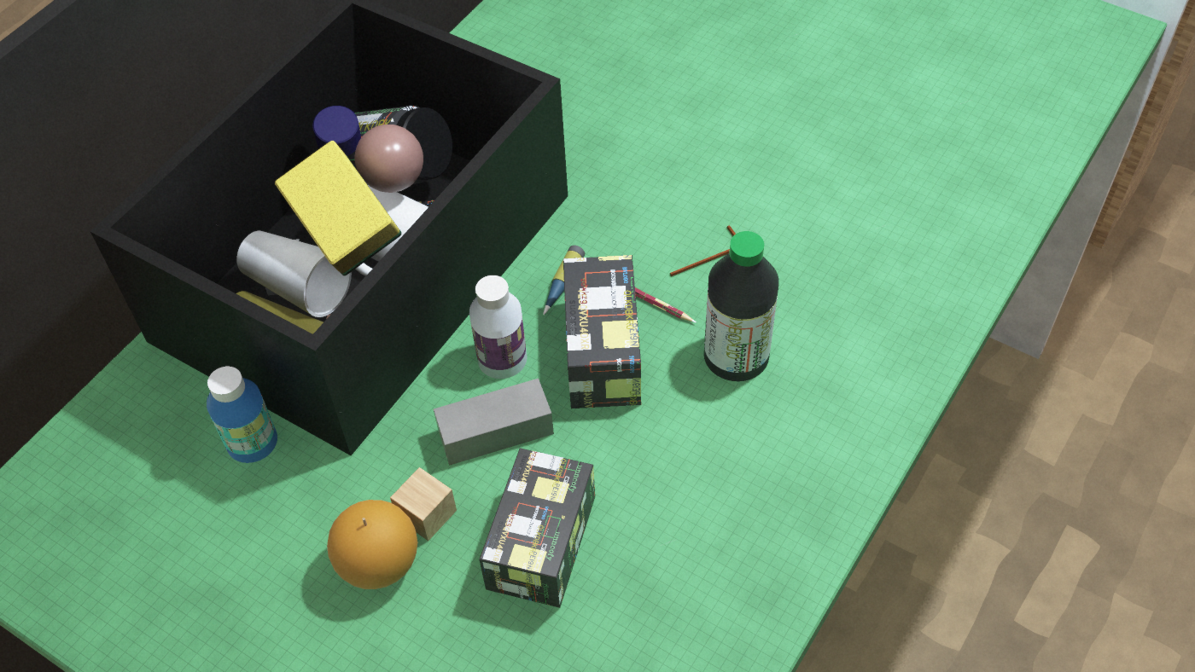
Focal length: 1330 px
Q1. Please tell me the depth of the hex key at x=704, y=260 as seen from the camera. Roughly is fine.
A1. Around 5 ft.

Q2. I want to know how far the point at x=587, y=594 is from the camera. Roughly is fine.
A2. About 4 ft.

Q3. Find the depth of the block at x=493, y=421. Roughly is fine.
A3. Roughly 4 ft from the viewpoint.

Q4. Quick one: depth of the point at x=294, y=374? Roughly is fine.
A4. Estimated at 4 ft.

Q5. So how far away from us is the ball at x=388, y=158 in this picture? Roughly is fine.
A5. Estimated at 4 ft.

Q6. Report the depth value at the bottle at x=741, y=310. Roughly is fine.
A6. 4 ft or so.

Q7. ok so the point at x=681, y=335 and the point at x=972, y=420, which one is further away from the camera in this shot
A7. The point at x=972, y=420 is farther.

